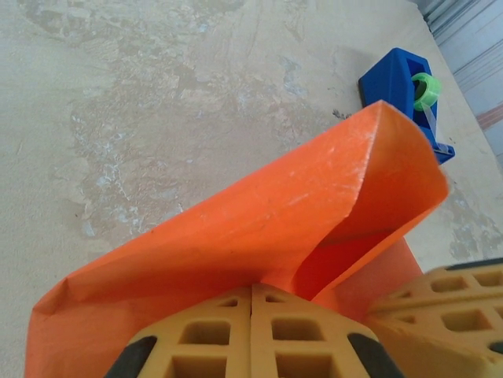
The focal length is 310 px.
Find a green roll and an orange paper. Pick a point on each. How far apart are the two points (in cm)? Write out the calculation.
Green roll: pixel (428, 88), depth ≈ 35.1 cm
Orange paper: pixel (313, 226), depth ≈ 7.2 cm
Offset in the image plane ≈ 22.9 cm
Depth offset = 35.1 - 7.2 = 27.9 cm
Straight-line distance = sqrt(offset in the image plane^2 + depth offset^2) = sqrt(22.9^2 + 27.9^2) = 36.1 cm
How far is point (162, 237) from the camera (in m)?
0.076
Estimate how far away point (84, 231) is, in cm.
22.1
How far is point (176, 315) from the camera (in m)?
0.073
